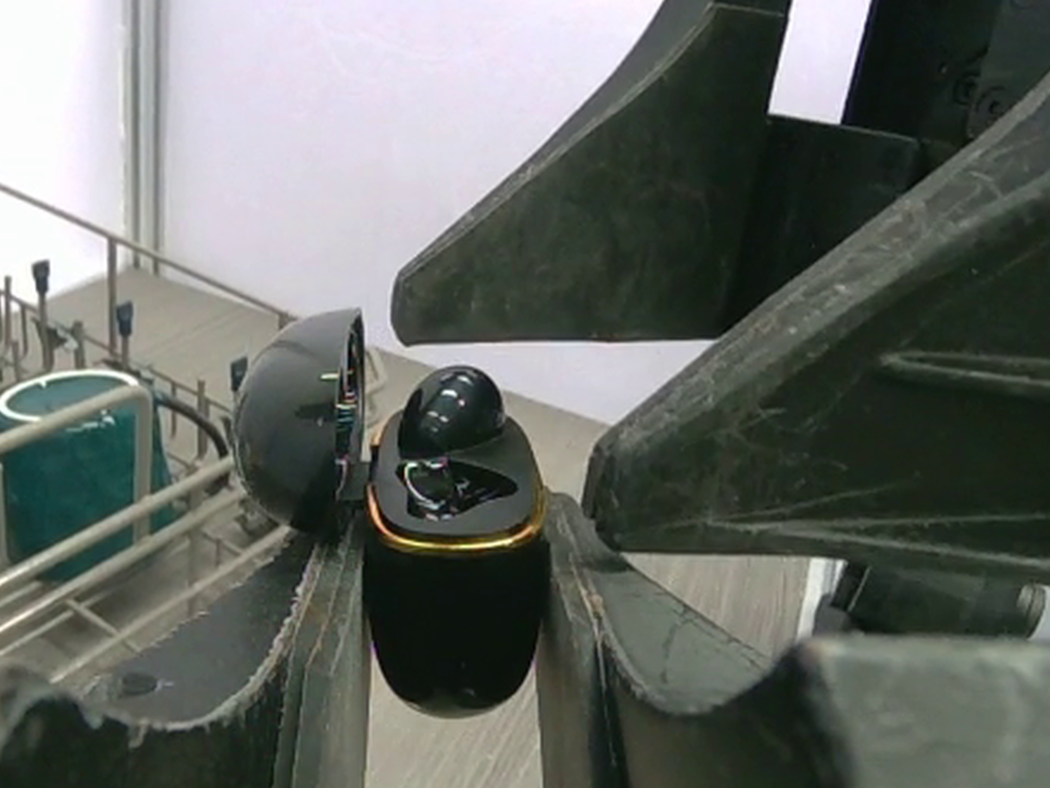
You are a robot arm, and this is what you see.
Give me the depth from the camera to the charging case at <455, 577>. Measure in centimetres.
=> 11.3 centimetres.
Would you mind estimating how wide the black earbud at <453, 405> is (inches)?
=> 0.6 inches.
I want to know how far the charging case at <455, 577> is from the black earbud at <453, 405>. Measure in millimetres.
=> 30 millimetres.
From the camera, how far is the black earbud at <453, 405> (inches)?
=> 5.3 inches.
